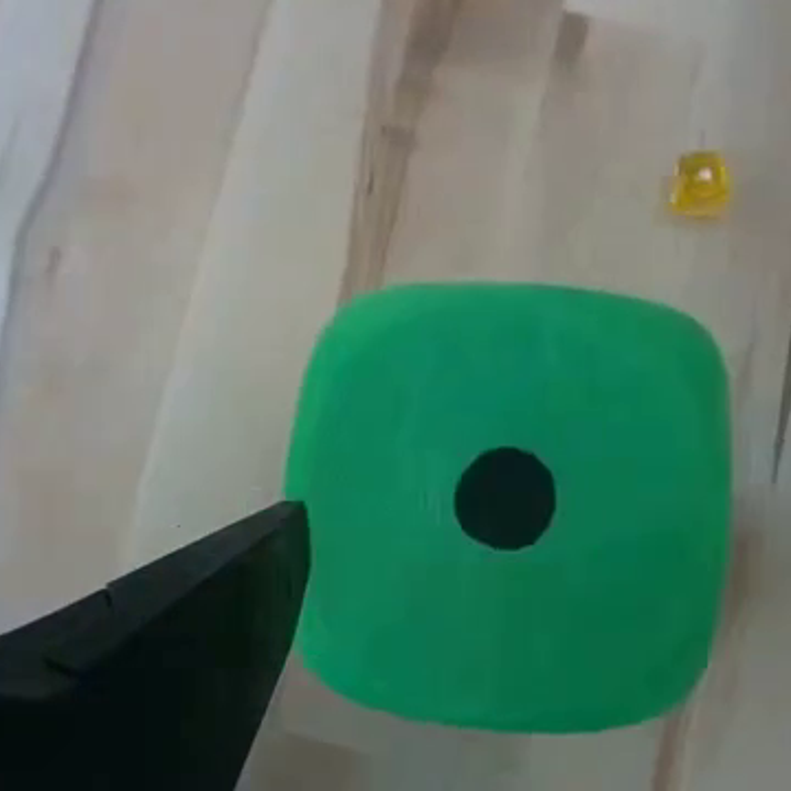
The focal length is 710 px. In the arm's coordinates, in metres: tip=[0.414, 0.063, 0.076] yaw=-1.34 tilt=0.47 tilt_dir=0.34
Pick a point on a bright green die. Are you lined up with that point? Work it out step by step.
Bright green die: at (508, 464)
Where the gripper would land: (566, 522)
Offset right in the picture: about -0.010 m
Offset up in the picture: about 0.010 m
Picture right, in the arm's axes = (cos(yaw), sin(yaw)) = (cos(-1.34), sin(-1.34)) = (0.229, -0.973)
Picture up, in the arm's axes = (-sin(yaw), cos(yaw)) = (0.973, 0.229)
Move = offset right * picture right + offset up * picture up = -0.010 * (0.229, -0.973) + 0.010 * (0.973, 0.229) = (0.007, 0.012) m
New position = tip + move = (0.414, 0.063) + (0.007, 0.012) = (0.421, 0.075) m
Distance to move = sqrt(0.007^2 + 0.012^2) = 0.014 m
Lined up (within 0.02 m)? 0.014 < 0.02, so yes
